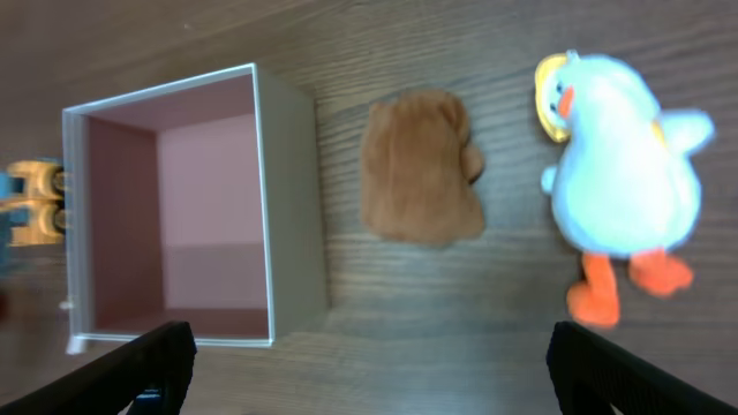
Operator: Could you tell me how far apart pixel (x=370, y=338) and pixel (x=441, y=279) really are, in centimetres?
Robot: Approx. 8.0 centimetres
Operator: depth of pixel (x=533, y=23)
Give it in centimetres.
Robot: Approx. 28.1 centimetres
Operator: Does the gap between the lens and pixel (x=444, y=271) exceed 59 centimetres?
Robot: No
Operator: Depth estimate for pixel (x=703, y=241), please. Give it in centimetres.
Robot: Approx. 24.4 centimetres
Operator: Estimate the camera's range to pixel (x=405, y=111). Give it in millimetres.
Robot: Approx. 234 millimetres
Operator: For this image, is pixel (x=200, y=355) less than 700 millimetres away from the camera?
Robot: Yes
